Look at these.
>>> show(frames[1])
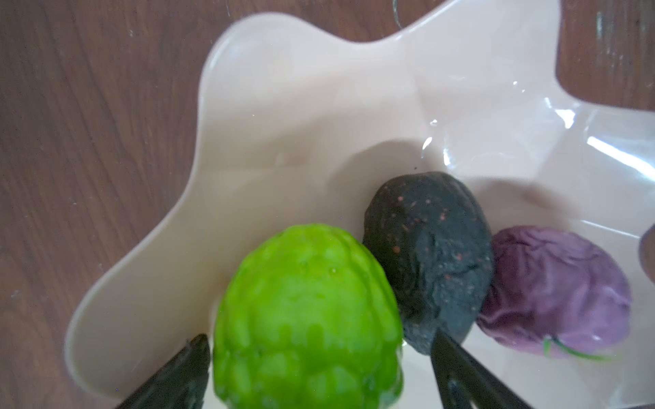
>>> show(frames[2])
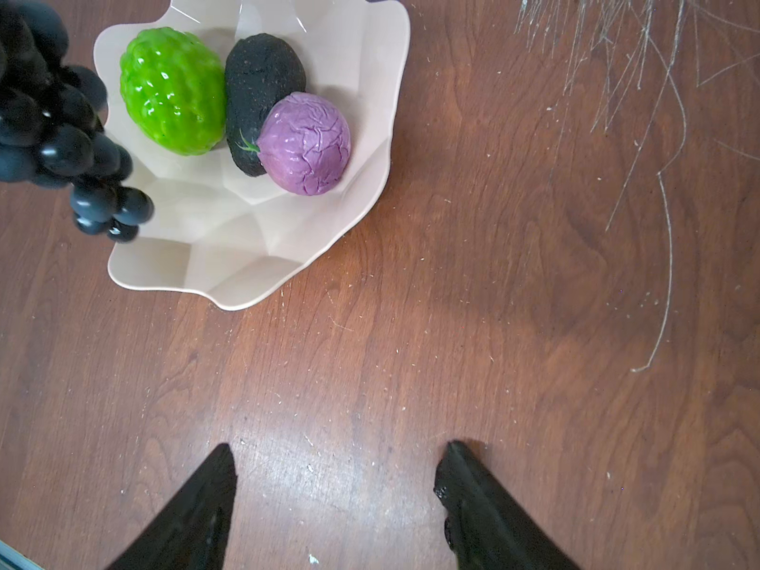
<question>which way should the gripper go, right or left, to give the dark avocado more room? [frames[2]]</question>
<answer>right</answer>
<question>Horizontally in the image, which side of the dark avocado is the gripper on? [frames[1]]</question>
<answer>left</answer>
